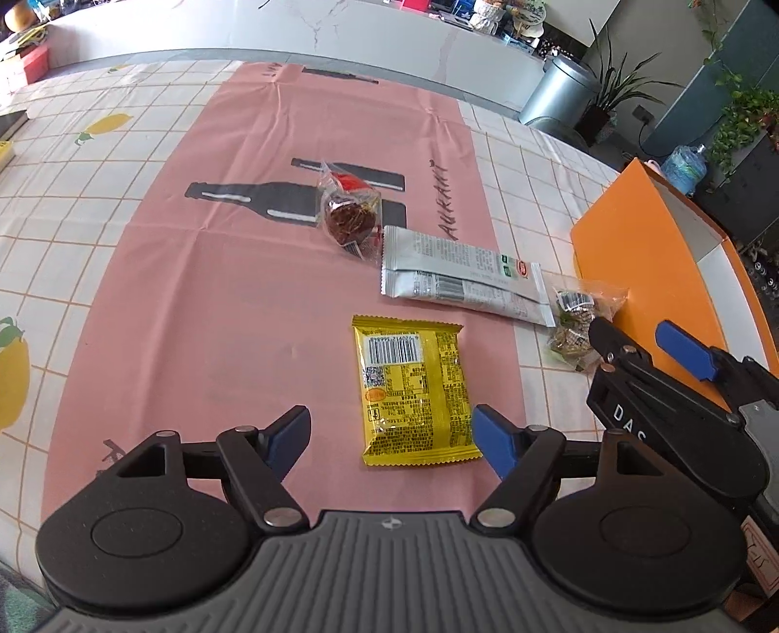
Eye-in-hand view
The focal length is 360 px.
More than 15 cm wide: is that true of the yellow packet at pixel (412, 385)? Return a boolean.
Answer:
False
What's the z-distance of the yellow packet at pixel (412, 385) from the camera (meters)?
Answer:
Its depth is about 0.201 m.
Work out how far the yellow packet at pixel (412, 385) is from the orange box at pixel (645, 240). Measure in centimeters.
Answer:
My estimate is 22.9 cm.
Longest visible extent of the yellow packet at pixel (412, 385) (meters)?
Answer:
0.086 m.
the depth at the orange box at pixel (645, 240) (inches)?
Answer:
The depth is 9.5 in.
